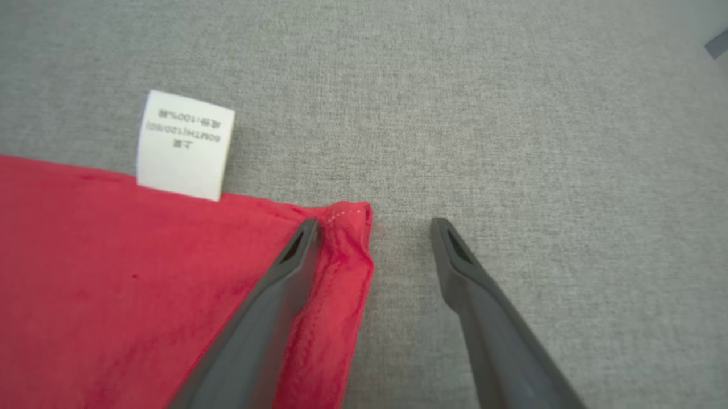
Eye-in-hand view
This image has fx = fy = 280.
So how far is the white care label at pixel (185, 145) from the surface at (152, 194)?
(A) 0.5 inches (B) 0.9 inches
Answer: B
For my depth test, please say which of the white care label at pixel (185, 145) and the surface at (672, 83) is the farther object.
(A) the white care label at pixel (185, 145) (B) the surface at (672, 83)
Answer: B
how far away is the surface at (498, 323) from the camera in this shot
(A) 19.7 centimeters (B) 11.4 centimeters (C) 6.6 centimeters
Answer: C
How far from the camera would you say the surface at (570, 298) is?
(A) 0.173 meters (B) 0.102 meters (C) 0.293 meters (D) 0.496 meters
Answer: B
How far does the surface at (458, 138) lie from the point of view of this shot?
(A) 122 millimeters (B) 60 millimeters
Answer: A
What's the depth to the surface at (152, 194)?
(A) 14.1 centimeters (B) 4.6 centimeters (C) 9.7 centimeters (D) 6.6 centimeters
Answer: C
